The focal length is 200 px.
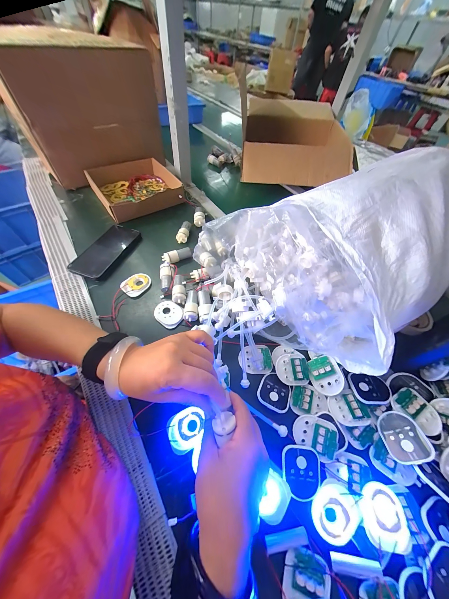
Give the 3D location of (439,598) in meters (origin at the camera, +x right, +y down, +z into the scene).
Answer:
(0.222, 0.308, 0.211)

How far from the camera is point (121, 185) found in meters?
0.587

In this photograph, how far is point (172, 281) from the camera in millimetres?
402

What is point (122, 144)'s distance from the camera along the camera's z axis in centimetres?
66.0

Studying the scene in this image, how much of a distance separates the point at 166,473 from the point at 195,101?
1.473 meters

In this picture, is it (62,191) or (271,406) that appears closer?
(271,406)

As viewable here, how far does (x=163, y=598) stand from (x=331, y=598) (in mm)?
176

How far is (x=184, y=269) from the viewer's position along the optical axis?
463mm

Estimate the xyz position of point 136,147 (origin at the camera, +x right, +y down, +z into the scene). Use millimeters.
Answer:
(-302, -525, 667)

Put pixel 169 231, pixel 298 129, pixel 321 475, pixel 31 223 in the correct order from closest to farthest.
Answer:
1. pixel 321 475
2. pixel 169 231
3. pixel 298 129
4. pixel 31 223

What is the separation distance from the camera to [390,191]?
32.4cm

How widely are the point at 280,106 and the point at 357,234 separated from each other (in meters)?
0.824

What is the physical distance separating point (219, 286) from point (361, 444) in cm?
31.6

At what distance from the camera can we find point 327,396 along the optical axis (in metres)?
0.320

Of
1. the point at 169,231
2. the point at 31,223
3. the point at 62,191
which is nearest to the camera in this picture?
the point at 169,231

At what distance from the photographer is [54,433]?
0.706ft

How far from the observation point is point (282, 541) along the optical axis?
238 millimetres

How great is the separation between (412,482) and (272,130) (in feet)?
3.757

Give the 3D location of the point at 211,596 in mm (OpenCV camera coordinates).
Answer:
(-10, 230, 159)

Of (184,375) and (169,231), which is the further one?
(169,231)

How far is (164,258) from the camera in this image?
0.443m

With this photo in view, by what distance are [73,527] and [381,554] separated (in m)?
0.328

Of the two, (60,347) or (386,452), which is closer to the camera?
(60,347)
